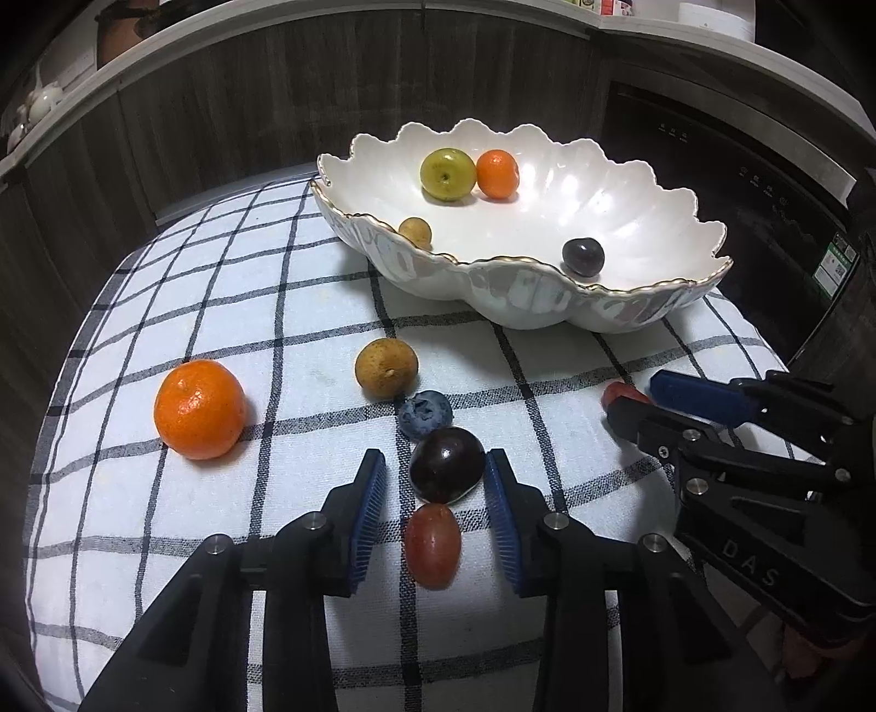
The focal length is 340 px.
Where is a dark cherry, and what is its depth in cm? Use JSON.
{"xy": [448, 460], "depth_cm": 10.9}
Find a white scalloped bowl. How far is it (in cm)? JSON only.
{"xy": [497, 268], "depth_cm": 10.6}
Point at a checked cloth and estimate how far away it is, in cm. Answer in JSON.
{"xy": [251, 282], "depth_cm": 20.1}
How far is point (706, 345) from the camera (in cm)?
16.8
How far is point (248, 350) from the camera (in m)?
0.164
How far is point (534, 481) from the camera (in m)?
0.124
